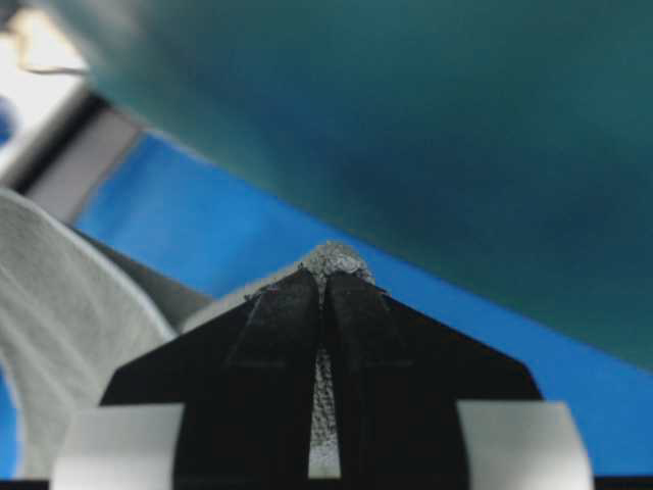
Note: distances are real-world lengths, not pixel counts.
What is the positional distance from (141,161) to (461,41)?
53.0 centimetres

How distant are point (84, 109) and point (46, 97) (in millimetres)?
92

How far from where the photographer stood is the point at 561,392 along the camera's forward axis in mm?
422

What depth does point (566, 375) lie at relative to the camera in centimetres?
42.6

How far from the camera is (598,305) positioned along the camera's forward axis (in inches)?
15.59

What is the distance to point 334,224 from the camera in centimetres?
57.3

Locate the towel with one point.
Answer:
(61, 307)

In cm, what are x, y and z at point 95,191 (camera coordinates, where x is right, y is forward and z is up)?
(-25.5, 74.6, 7.1)

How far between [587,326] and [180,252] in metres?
0.376

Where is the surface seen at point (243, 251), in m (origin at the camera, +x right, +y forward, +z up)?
(-0.072, 0.603, 0.003)

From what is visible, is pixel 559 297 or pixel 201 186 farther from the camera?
pixel 201 186

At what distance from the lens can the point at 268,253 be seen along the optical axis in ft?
1.934

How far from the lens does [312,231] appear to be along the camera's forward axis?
0.584 metres

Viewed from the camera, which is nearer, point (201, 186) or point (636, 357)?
point (636, 357)

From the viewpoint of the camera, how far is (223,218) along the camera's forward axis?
2.086 ft

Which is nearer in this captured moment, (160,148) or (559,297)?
(559,297)

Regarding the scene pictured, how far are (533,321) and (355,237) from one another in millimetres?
169

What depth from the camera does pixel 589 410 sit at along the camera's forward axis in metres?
0.410
